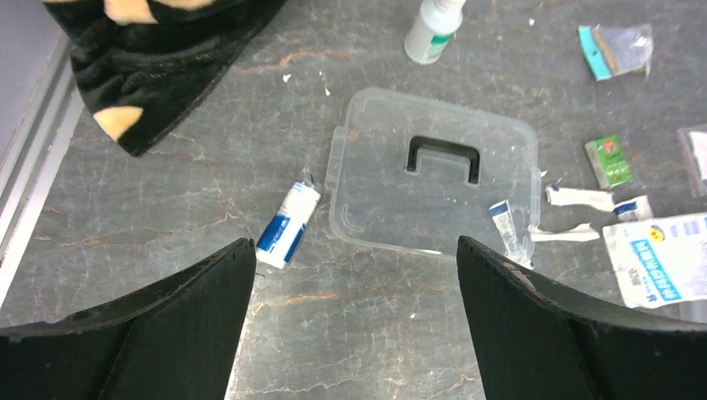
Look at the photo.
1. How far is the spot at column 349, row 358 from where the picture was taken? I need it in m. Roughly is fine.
0.35 m
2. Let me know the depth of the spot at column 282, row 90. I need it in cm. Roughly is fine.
39 cm
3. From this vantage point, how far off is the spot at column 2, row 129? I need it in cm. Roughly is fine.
35 cm
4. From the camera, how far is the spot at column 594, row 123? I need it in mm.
448 mm
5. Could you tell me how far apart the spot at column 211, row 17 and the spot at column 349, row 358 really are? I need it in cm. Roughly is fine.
35 cm
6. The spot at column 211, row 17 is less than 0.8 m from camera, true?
yes
